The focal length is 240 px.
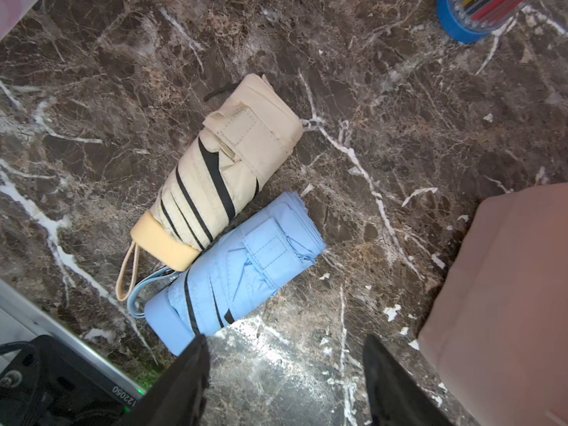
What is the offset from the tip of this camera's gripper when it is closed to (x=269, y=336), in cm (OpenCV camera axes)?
(-1.5, 6.2, 13.7)

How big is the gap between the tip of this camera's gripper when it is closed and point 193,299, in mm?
120

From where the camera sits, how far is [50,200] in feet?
0.68

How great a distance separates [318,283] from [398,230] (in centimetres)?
9.6

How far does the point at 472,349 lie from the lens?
0.18 m

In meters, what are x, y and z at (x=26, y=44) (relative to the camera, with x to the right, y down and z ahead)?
(-0.216, -0.133, 0.200)

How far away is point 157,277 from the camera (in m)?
0.21

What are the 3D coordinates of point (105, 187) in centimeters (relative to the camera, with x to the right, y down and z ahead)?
(-15.8, -2.1, 21.1)

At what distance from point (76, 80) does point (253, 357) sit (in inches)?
11.12

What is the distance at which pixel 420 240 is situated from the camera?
24.6 centimetres

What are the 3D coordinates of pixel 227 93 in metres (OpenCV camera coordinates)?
(-0.053, -0.103, 0.220)

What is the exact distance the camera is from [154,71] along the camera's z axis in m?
0.21

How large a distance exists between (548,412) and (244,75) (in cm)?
29.2

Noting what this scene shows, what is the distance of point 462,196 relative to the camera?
0.25 meters

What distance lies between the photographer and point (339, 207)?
23.5 centimetres

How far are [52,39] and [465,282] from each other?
1.360 feet

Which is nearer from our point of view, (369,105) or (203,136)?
(203,136)

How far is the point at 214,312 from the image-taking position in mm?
191

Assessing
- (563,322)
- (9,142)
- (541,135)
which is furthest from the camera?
(541,135)

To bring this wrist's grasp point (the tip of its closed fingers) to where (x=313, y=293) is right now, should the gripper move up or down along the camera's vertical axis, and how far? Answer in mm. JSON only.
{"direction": "down", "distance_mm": 24}

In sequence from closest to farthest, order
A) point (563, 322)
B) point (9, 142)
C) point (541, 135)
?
point (563, 322) < point (9, 142) < point (541, 135)

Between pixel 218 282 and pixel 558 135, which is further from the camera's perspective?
pixel 558 135

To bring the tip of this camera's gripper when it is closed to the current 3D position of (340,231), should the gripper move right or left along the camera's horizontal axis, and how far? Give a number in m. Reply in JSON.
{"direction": "right", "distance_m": 0.055}

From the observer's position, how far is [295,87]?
22.6cm

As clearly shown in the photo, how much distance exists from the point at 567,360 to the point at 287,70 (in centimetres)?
26.8

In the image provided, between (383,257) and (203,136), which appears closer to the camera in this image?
(203,136)

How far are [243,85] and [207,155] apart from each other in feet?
0.19
